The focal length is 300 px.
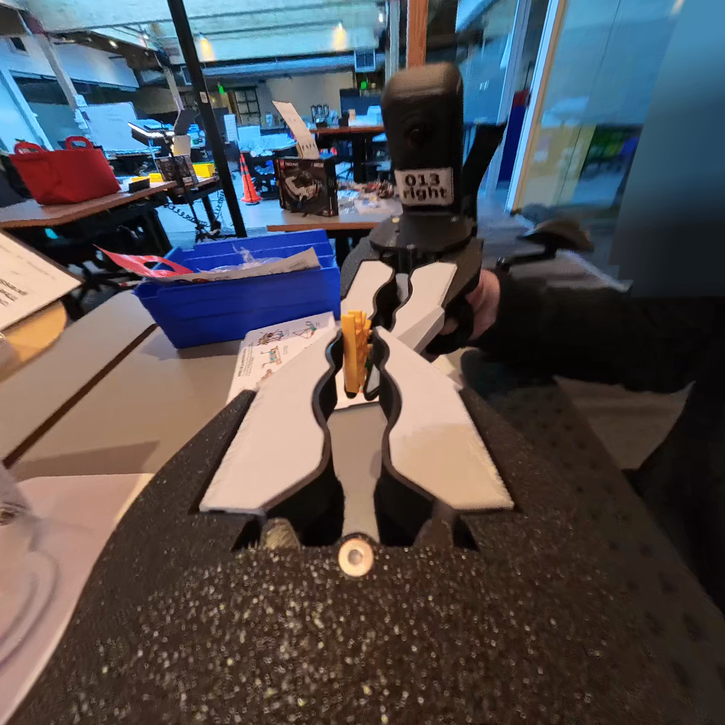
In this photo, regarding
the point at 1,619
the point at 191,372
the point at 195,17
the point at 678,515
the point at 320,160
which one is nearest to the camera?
the point at 1,619

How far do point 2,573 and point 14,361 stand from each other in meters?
0.17

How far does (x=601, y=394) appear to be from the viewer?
54.78 inches

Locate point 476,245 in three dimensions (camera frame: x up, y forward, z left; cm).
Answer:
(7.7, 19.9, -7.5)

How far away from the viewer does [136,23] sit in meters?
4.48

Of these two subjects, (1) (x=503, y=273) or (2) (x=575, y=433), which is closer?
(2) (x=575, y=433)

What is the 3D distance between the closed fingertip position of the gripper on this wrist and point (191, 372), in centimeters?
37.0

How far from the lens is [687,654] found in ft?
0.55

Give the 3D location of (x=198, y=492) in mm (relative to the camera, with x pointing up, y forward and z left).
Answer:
(-28, 65, 35)

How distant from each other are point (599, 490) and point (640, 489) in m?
0.10

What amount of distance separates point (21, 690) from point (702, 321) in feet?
1.95

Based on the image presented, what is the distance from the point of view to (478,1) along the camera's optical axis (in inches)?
166.70

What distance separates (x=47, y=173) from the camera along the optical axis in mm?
1775

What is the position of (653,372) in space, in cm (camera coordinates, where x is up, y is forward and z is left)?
(-1.1, 32.9, -31.4)

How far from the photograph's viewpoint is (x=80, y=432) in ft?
1.16

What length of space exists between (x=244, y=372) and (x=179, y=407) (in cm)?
8.6

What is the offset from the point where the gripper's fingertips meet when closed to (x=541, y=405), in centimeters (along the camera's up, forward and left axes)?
(-6.0, 16.5, -18.6)

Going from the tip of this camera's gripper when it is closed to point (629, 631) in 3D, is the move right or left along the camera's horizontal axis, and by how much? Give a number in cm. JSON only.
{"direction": "right", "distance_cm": 4.1}

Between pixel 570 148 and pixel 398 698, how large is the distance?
4.70 meters

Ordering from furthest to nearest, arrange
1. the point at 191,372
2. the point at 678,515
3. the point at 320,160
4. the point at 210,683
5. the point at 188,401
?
the point at 320,160, the point at 191,372, the point at 188,401, the point at 678,515, the point at 210,683

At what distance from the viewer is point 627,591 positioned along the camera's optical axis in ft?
0.63

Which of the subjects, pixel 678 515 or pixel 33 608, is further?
pixel 678 515

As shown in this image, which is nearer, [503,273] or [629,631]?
[629,631]

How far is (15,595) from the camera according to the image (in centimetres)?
21.9

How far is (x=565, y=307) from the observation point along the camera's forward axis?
327 millimetres

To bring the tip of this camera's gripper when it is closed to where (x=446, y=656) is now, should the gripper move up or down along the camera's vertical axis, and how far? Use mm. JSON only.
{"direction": "down", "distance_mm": 55}

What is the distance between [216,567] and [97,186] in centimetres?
284.8
